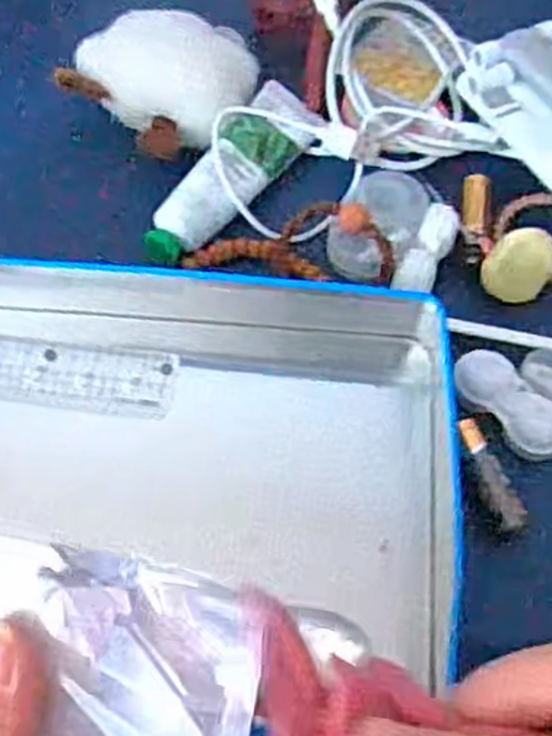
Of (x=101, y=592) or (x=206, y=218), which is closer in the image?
(x=101, y=592)

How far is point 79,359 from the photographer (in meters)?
0.37

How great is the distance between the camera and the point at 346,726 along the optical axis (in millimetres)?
183

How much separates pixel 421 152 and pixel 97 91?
16.4cm

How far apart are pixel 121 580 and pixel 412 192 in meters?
0.27

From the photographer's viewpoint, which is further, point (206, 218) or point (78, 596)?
point (206, 218)

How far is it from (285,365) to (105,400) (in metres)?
0.08

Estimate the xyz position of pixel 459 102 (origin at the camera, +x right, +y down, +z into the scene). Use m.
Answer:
(0.093, -0.135, 0.449)

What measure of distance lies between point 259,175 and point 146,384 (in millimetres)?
122

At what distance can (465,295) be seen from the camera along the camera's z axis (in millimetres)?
406

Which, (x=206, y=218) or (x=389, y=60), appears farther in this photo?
(x=389, y=60)

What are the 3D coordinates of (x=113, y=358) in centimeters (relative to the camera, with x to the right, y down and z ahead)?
(-6.9, -0.4, 37.4)

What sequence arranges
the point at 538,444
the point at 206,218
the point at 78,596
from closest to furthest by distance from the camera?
the point at 78,596 < the point at 538,444 < the point at 206,218

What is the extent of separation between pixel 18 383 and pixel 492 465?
0.650ft

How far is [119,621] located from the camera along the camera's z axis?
8.23 inches

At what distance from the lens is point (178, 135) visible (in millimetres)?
424

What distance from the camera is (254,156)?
0.43 meters

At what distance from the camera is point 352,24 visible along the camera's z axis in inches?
17.25

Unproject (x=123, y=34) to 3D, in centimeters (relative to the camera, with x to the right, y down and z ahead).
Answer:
(-7.5, -16.4, 43.1)

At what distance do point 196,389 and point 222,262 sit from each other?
0.224 ft

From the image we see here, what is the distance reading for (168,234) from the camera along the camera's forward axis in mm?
399

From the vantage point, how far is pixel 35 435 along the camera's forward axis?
1.175 ft

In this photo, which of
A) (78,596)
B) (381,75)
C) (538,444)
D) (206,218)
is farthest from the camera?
(381,75)
